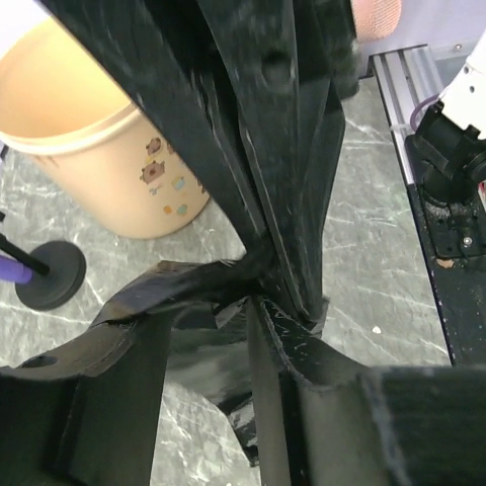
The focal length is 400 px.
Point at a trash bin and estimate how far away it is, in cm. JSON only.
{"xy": [55, 106], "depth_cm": 53.6}
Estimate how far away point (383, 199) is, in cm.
54.9
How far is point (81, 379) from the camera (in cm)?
6.1
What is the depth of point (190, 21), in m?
0.09
